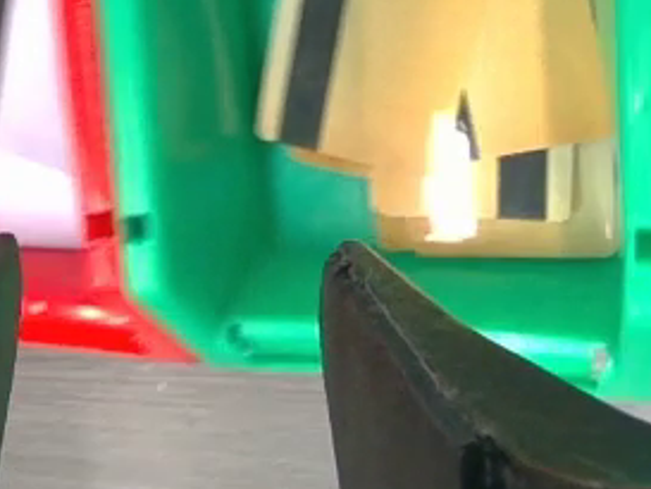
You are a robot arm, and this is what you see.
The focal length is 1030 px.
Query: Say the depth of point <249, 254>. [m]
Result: 0.29 m
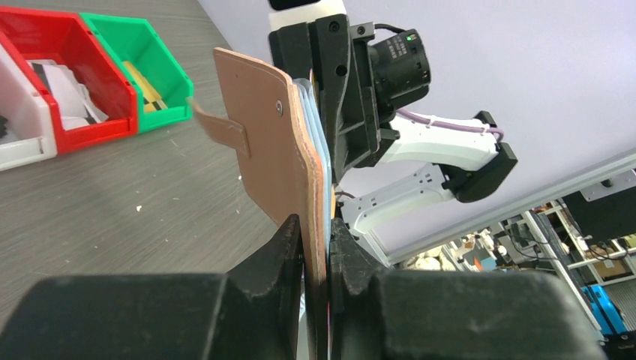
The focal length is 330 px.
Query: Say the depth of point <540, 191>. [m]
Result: 0.77 m
